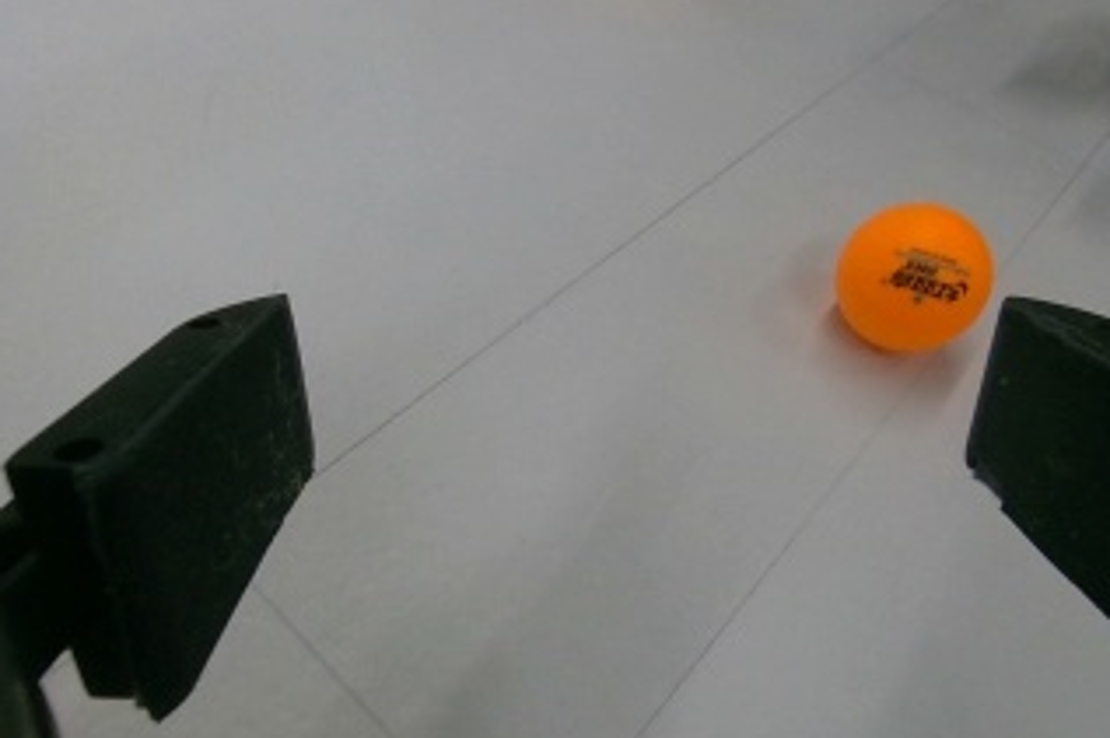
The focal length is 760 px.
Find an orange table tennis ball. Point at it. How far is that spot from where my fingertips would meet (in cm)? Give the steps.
Where the fingertips would meet: at (624, 366), depth ≈ 10.8 cm
Orange table tennis ball: at (915, 274), depth ≈ 19.1 cm
Ahead = object depth - fingertip depth = 19.1 - 10.8 = 8.3 cm
Right of the fingertips ≈ 7.7 cm
Down from the fingertips ≈ -2.7 cm
Total distance = √(ahead² + right² + down²) = √(8.3² + 7.7² + (-2.7)²) = 11.6 cm
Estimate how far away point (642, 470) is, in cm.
18.8
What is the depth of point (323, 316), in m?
0.205
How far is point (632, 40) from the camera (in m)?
0.304
